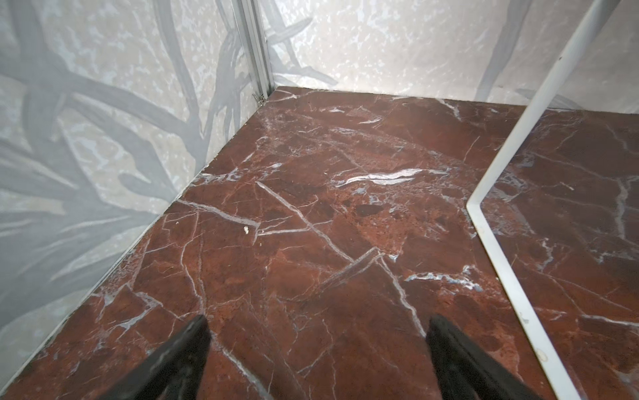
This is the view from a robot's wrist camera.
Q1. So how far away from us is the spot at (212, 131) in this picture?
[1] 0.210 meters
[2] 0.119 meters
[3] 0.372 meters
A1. [3] 0.372 meters

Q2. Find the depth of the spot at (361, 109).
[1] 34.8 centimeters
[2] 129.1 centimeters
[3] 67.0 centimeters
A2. [1] 34.8 centimeters

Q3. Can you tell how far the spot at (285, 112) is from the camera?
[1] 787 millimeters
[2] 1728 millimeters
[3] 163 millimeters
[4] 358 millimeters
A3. [4] 358 millimeters

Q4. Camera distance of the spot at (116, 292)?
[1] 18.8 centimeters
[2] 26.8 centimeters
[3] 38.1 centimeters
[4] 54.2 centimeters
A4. [1] 18.8 centimeters

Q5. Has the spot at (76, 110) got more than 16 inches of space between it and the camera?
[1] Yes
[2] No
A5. [2] No

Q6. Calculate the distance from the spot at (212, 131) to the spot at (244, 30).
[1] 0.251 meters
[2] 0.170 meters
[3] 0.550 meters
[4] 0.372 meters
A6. [2] 0.170 meters

